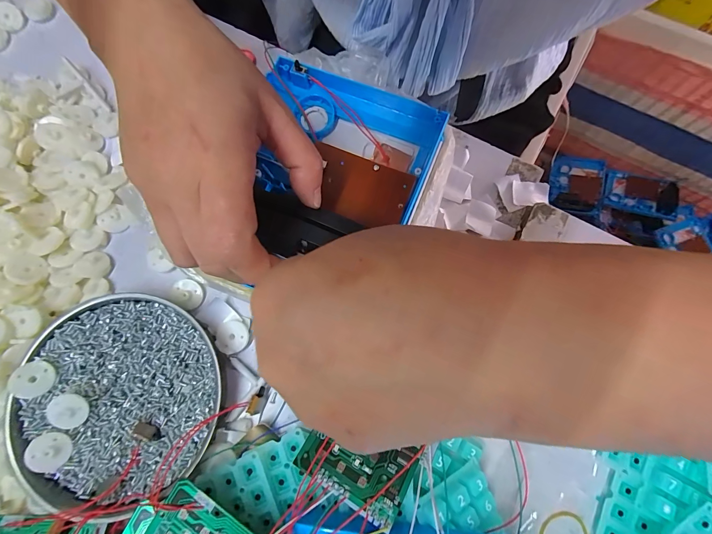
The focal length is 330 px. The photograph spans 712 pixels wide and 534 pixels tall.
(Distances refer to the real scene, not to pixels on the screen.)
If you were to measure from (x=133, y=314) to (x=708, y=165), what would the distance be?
1165 mm

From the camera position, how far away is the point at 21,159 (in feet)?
0.860

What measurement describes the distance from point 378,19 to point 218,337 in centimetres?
24.7

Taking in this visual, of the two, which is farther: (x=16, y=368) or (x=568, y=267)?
(x=16, y=368)

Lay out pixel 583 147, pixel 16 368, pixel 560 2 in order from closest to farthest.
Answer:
pixel 560 2 < pixel 16 368 < pixel 583 147

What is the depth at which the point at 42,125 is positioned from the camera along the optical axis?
0.268 meters

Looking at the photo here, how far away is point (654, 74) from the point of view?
2.207 feet

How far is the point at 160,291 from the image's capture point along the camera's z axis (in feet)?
0.813

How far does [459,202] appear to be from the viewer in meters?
0.262

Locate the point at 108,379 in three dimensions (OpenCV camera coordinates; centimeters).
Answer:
(-17.2, 7.8, 23.0)

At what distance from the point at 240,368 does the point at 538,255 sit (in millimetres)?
212

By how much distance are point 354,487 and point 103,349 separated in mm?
193

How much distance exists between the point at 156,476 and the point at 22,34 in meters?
0.402

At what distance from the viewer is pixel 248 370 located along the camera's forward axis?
236mm

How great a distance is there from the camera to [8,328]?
224 millimetres

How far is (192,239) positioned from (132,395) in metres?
0.148

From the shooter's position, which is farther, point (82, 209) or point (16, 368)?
point (82, 209)

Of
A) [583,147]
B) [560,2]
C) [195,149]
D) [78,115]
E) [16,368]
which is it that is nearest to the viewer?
[195,149]

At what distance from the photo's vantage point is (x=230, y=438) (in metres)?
0.230

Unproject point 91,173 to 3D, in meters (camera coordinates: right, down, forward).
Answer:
(-0.212, -0.075, 0.265)

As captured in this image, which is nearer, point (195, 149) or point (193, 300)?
point (195, 149)

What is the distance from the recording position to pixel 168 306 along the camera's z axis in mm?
242

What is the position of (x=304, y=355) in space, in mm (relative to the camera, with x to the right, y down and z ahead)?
(-16, 28, 105)
